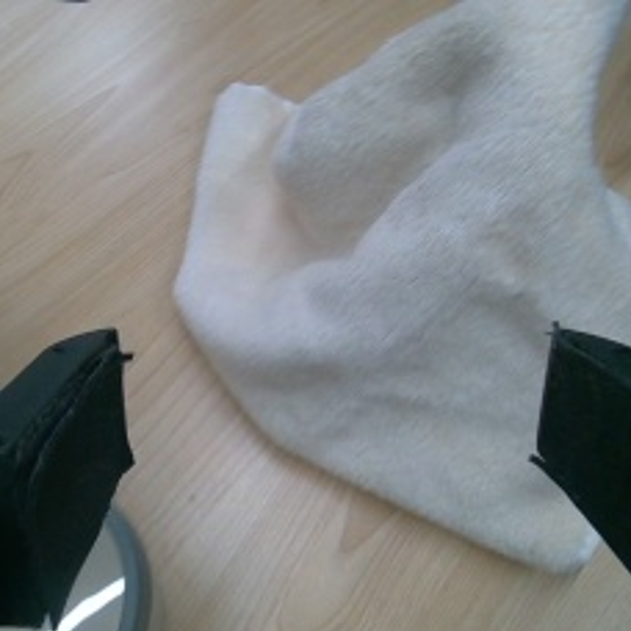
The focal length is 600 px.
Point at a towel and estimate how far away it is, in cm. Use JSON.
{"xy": [410, 225], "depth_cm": 20.1}
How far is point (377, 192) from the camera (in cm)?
24.1
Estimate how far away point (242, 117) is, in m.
0.343
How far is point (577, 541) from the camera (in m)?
0.235
